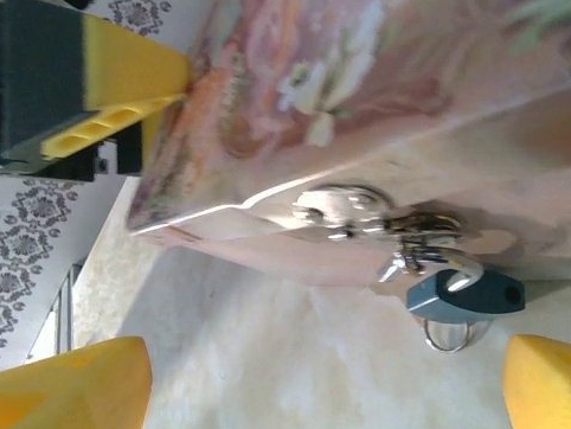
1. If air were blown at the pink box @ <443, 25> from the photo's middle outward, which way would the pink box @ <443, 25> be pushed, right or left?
Right
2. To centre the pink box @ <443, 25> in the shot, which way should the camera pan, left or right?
Right
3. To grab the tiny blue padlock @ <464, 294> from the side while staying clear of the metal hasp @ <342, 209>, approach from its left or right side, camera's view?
Right
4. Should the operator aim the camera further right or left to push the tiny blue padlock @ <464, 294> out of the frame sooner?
Left
